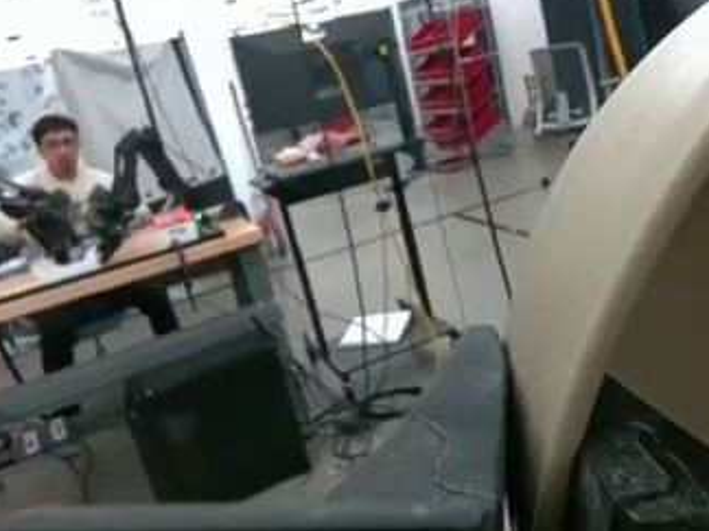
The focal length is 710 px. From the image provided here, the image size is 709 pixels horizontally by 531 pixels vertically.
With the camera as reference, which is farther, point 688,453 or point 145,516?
point 688,453

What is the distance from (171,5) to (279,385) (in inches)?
103.33

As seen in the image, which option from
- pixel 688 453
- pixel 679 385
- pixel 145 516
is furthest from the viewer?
pixel 679 385

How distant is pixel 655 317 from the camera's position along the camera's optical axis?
0.396ft

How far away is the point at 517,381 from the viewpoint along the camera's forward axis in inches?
3.44

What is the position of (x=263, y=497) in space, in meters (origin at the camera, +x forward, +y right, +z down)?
(2.434, -0.289, 0.768)

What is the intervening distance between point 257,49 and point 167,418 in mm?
1349

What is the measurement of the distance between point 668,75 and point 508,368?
0.138ft

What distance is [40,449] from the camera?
2688 mm

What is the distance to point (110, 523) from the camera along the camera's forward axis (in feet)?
0.120

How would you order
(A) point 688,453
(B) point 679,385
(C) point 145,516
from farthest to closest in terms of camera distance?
(B) point 679,385 > (A) point 688,453 > (C) point 145,516

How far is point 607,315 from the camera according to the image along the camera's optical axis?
6.9cm

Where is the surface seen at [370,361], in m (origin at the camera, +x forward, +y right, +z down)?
(2.997, 0.081, 0.400)

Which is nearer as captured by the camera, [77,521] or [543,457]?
[77,521]

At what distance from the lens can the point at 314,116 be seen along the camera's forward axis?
2745 millimetres

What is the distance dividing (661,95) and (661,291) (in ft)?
0.169

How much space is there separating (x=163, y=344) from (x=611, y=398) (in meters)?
2.241

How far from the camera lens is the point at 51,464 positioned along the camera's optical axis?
8.734 ft

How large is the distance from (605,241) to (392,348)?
2.984m

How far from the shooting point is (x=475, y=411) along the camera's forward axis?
77mm

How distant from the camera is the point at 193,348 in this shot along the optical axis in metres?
2.269

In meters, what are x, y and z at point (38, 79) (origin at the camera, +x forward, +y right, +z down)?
(3.018, -1.256, -0.753)
